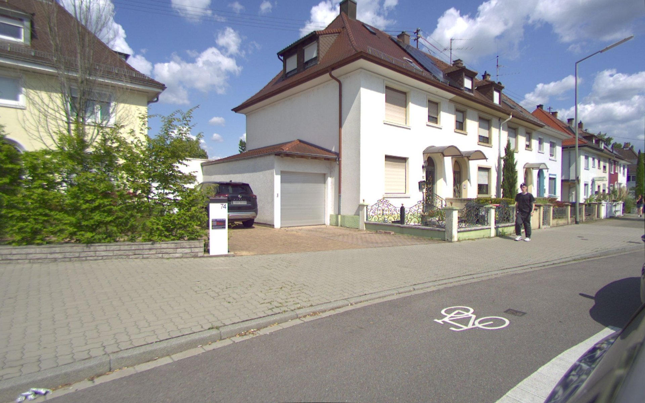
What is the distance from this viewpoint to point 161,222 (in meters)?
6.66

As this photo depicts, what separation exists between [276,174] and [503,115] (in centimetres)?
1582

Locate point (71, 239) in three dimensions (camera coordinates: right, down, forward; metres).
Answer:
(-4.73, 0.78, 6.40)

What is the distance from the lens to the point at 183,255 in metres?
6.70

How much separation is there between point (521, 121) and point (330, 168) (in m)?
16.1

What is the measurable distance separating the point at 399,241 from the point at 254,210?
17.6 feet

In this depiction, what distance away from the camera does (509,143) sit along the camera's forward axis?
20140 millimetres

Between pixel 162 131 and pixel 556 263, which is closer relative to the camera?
pixel 162 131

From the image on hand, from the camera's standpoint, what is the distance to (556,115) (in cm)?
3958

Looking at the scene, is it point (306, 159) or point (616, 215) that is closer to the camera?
point (306, 159)

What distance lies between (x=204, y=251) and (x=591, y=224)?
18624 millimetres

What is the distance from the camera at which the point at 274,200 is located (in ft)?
40.9

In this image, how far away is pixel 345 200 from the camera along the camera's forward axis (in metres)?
13.5

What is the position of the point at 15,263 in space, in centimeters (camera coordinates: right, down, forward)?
(-528, 111, 582)

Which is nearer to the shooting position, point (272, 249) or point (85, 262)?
point (85, 262)

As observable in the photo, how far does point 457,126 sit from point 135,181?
15.9 metres

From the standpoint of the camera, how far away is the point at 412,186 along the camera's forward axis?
15.0m

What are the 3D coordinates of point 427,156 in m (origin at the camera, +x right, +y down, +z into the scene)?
(5.11, -1.85, 15.61)

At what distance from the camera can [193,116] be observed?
6.90 m

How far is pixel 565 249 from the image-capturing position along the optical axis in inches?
358

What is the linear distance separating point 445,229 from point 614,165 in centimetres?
4743

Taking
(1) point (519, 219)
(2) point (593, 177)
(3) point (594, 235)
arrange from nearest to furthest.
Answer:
1. (1) point (519, 219)
2. (3) point (594, 235)
3. (2) point (593, 177)

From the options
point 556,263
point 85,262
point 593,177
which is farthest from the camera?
point 593,177
